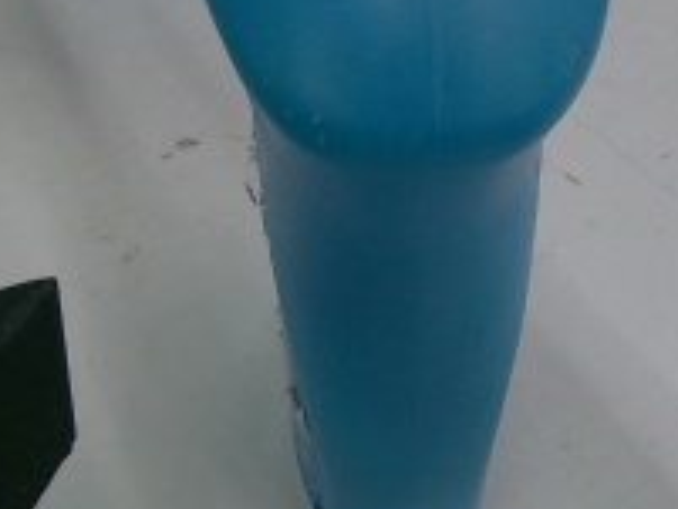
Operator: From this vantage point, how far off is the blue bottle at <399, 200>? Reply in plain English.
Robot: Maybe 8.6 cm.
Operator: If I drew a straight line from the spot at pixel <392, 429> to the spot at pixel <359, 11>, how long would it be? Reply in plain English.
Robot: ~8.1 cm
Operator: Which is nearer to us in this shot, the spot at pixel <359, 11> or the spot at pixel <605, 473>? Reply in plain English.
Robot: Looks like the spot at pixel <359, 11>.
